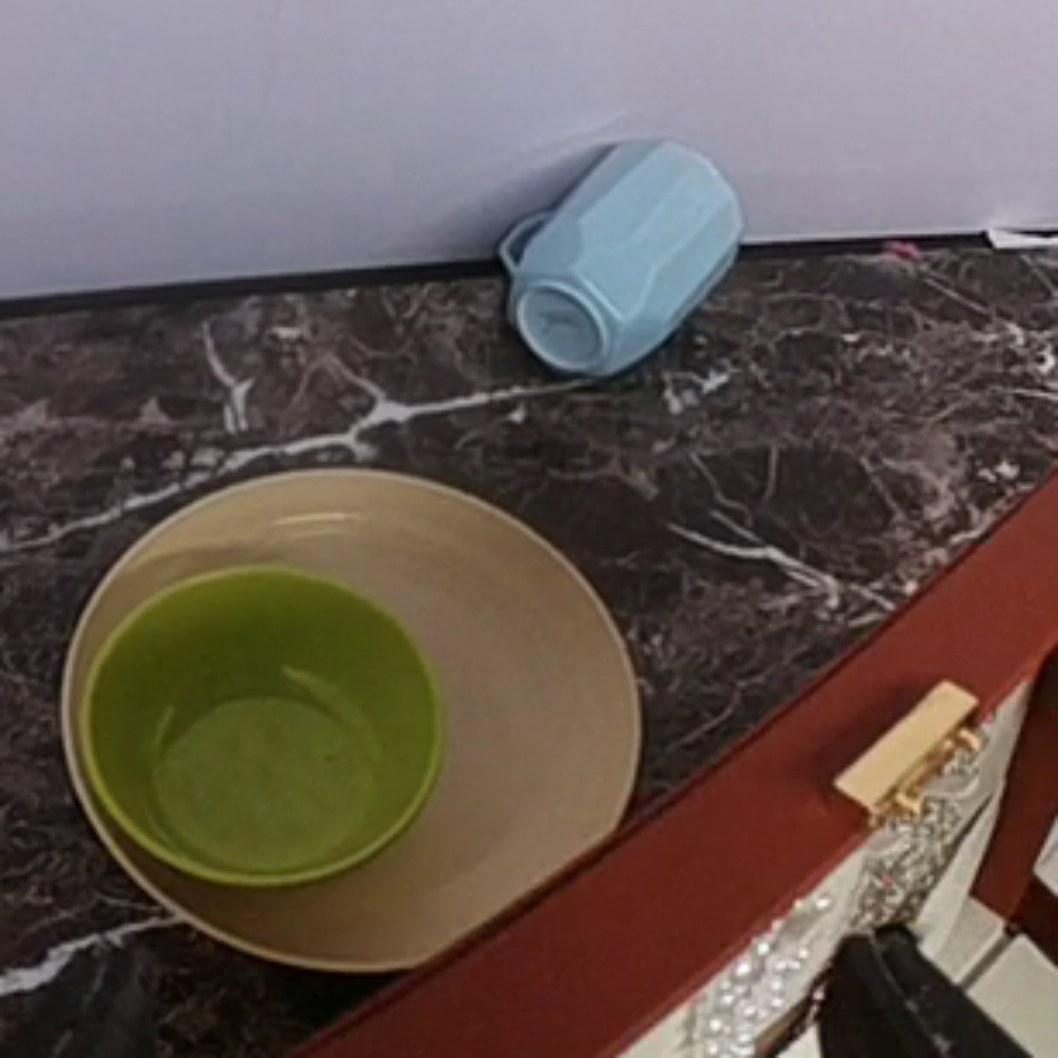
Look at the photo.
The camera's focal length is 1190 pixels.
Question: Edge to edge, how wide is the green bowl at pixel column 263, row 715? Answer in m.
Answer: 0.113

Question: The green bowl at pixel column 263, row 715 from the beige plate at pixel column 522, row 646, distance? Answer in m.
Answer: 0.100

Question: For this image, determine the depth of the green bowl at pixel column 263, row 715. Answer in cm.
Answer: 39.1

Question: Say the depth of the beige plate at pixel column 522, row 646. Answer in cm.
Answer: 43.2

